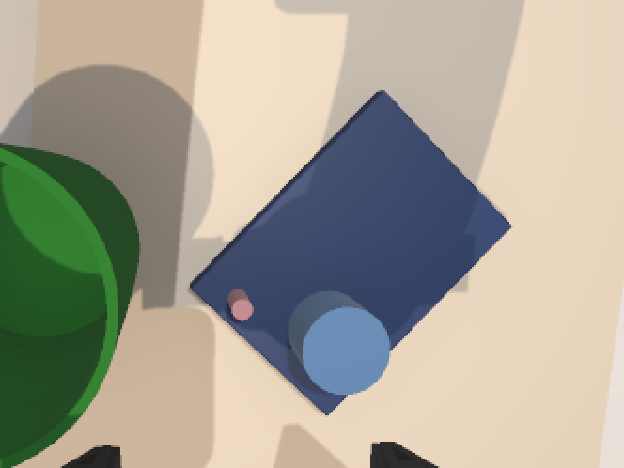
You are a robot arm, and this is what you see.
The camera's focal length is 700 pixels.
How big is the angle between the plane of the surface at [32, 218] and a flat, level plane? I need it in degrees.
0 degrees.
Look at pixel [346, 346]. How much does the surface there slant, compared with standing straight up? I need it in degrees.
90 degrees.
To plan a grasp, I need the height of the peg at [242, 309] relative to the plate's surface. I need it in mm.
19 millimeters.
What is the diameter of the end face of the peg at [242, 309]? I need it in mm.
7 millimeters.
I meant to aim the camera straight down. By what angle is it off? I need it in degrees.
12 degrees.
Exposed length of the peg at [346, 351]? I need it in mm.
30 millimeters.
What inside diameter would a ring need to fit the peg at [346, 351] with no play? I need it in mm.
29 millimeters.
